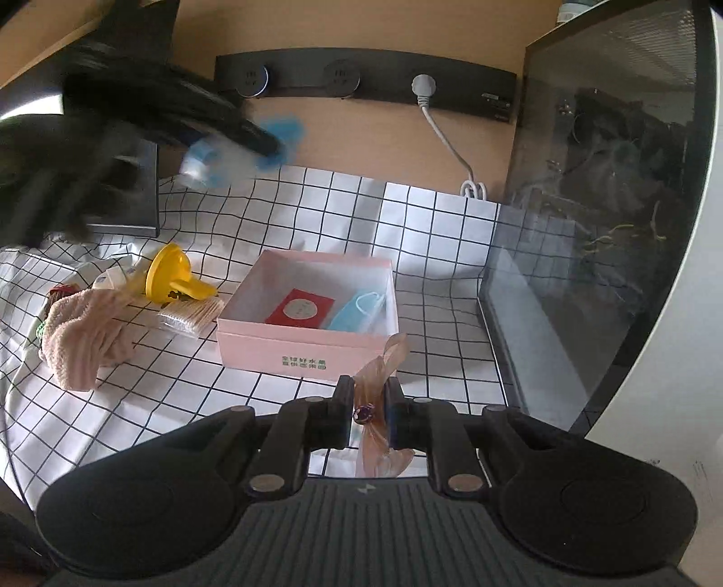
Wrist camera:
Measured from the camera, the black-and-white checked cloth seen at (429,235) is 53 centimetres away.
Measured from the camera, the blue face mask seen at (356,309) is 49 centimetres away.
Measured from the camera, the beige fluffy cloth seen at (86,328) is 32 centimetres away.
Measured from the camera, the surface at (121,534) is 4 centimetres away.
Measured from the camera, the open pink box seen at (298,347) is 36 centimetres away.
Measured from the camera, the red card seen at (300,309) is 48 centimetres away.
